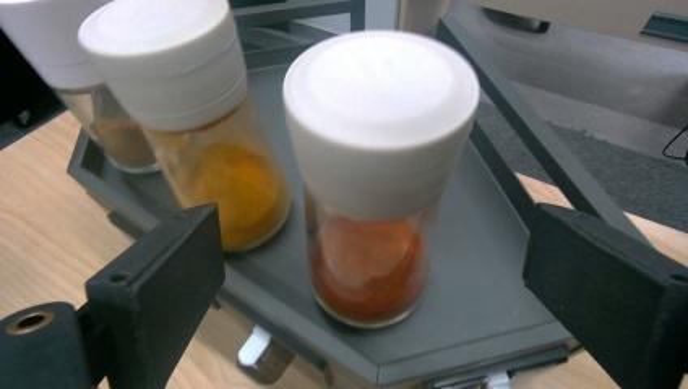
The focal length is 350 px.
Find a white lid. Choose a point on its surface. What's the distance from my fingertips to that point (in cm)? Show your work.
Where the fingertips would meet: pixel (371, 215), depth ≈ 11.2 cm
White lid: pixel (383, 88), depth ≈ 9.8 cm
Forward = object depth - fingertip depth = 9.8 - 11.2 = -1.4 cm
Right of the fingertips ≈ 0.2 cm
Down from the fingertips ≈ -3.6 cm
Distance = √(forward² + right² + down²) = √((-1.4)² + 0.2² + (-3.6)²) = 3.9 cm
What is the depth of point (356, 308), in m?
0.17
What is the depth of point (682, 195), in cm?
113.6
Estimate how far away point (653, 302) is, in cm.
6.1
